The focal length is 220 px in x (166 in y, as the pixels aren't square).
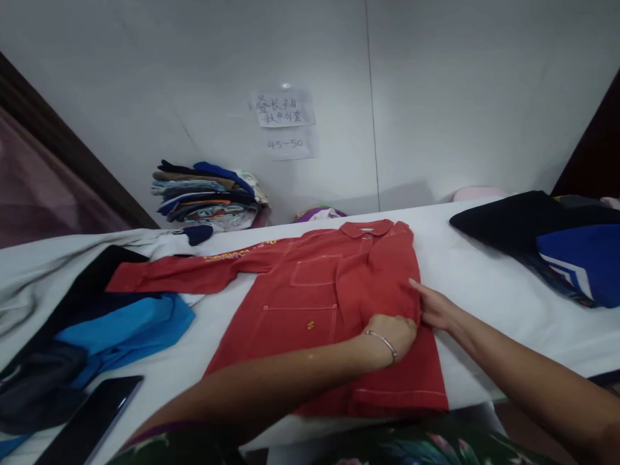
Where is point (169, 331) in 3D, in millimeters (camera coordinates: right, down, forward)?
(-306, 295, 545)

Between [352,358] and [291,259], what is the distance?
46.2 cm

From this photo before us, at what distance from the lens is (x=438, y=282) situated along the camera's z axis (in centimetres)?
51.3

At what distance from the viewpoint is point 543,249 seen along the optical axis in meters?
0.437

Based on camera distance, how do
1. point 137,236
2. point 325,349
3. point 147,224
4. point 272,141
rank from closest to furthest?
1. point 325,349
2. point 137,236
3. point 272,141
4. point 147,224

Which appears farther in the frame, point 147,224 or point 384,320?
point 147,224

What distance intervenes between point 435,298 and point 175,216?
133.5cm

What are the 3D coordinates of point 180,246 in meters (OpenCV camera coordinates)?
(-0.390, 0.058, 0.764)

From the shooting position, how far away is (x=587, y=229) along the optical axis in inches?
15.96

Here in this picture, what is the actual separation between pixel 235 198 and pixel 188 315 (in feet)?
2.739

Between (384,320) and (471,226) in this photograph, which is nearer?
(384,320)

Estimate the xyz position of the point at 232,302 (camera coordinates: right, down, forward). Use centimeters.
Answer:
(-19.6, 24.1, 60.6)

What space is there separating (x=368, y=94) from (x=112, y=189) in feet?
5.888

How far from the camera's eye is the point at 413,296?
437mm

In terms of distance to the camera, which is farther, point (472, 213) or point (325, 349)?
point (472, 213)

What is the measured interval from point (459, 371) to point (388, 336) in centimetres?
17.8

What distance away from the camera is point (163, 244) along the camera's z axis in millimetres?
745

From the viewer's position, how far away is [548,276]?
42.9 cm

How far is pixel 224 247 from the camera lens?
2.826 ft

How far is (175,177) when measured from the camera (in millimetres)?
1237

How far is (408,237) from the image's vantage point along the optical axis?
0.630 metres

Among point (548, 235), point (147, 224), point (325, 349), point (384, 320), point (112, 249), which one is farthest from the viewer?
point (147, 224)

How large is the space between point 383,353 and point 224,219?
3.838ft
